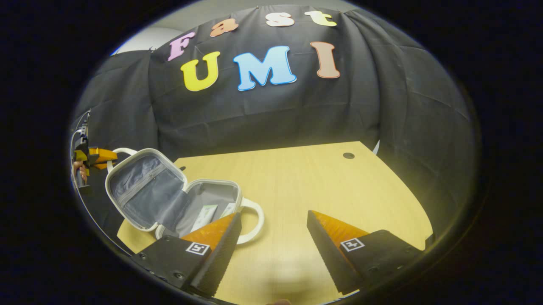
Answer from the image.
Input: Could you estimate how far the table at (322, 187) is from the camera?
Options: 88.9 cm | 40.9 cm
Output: 40.9 cm
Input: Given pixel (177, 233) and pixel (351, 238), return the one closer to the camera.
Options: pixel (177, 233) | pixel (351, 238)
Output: pixel (351, 238)
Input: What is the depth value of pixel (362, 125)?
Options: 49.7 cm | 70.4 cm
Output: 70.4 cm
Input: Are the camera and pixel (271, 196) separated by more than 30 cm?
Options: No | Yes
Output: Yes
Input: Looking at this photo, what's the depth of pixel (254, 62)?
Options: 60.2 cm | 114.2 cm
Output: 60.2 cm
